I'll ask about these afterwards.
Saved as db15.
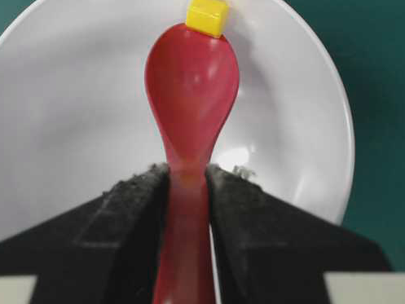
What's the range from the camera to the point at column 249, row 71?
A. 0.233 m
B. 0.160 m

A. 0.233 m

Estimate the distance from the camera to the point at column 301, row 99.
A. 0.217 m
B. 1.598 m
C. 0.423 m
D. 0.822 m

A. 0.217 m

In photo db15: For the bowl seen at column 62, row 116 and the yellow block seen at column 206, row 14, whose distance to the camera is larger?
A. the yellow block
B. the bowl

B. the bowl

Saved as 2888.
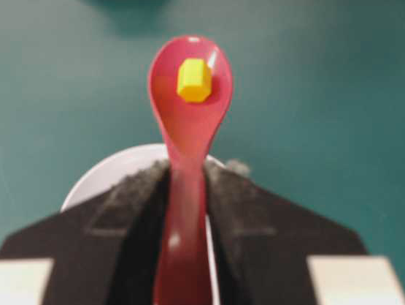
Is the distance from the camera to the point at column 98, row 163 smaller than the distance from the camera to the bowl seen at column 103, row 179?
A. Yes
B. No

B. No

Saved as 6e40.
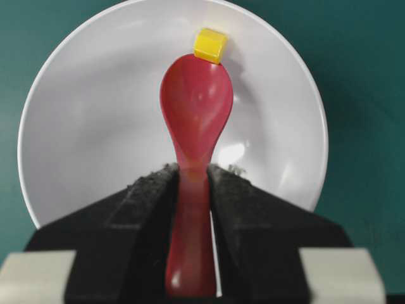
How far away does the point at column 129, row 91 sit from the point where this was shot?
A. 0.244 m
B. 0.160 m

A. 0.244 m

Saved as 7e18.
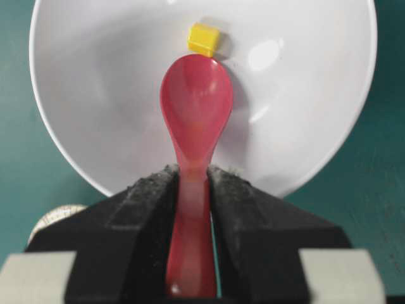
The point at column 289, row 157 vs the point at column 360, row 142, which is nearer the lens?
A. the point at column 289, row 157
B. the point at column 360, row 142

A. the point at column 289, row 157

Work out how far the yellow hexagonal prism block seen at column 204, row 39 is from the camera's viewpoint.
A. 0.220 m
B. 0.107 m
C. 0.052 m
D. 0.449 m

A. 0.220 m

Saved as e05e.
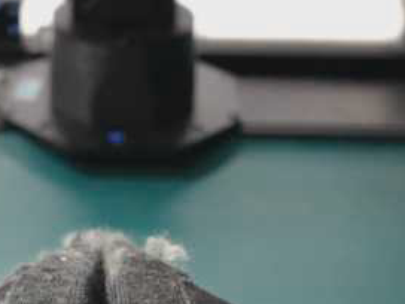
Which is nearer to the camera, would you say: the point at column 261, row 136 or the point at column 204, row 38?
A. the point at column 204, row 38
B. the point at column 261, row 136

B. the point at column 261, row 136

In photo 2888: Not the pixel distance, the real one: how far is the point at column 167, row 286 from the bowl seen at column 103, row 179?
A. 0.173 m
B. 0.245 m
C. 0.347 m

B. 0.245 m

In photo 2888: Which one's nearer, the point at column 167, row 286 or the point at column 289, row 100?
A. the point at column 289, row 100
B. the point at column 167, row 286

B. the point at column 167, row 286

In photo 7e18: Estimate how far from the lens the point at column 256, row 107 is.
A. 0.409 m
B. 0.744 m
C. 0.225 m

C. 0.225 m

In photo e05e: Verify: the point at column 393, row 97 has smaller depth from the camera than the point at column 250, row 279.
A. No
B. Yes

A. No

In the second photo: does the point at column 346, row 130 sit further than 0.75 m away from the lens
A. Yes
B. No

B. No

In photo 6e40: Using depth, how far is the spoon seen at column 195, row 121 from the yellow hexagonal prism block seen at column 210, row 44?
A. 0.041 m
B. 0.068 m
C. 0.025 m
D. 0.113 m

A. 0.041 m

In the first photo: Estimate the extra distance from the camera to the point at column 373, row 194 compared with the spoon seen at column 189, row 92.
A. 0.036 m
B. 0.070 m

B. 0.070 m

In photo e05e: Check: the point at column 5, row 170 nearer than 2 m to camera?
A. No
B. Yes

B. Yes

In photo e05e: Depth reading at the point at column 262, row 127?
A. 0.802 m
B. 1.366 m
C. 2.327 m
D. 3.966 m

A. 0.802 m

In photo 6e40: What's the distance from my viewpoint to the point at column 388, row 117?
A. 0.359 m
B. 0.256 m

B. 0.256 m

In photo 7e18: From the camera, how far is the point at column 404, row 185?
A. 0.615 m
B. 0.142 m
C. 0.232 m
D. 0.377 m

C. 0.232 m

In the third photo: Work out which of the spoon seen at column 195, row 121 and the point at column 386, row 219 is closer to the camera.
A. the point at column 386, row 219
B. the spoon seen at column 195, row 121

B. the spoon seen at column 195, row 121

